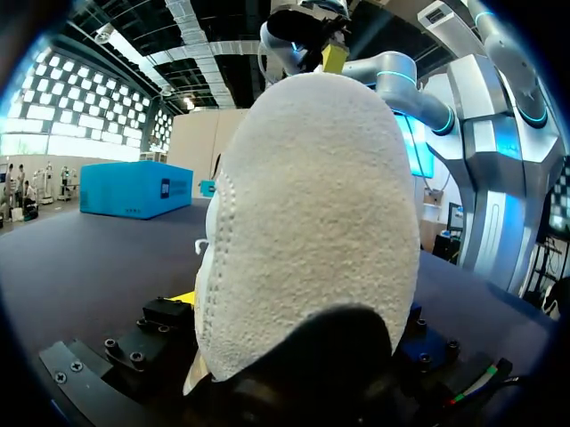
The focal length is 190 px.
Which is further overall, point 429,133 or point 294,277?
point 429,133

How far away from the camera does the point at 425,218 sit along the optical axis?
93.74 inches

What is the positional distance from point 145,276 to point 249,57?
523.8cm

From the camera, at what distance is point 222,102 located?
15.412 feet

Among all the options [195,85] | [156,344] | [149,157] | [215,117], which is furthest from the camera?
[195,85]

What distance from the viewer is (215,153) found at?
2.260m

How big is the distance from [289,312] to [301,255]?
1.5 cm

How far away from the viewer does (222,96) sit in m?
4.491

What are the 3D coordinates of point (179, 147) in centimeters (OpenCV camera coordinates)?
(-149.2, -101.3, 226.6)

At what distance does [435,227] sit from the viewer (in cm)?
209.6

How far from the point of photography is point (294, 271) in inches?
1.75

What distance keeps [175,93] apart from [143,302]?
6.518 meters

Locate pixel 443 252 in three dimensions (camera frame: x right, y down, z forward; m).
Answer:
(2.044, 0.440, 1.745)

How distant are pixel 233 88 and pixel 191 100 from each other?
1.579 metres

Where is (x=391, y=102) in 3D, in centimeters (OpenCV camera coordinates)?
(28.9, -31.0, 37.5)

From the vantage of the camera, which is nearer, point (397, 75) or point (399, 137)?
point (399, 137)

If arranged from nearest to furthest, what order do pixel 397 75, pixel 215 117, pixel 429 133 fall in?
pixel 397 75
pixel 429 133
pixel 215 117

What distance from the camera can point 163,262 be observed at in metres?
0.186

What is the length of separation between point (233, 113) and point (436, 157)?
2388mm

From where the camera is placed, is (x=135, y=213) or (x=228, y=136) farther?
(x=228, y=136)

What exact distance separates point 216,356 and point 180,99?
6779 millimetres

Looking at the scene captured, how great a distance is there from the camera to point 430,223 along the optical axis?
7.135 ft

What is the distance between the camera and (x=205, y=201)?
33.15 inches
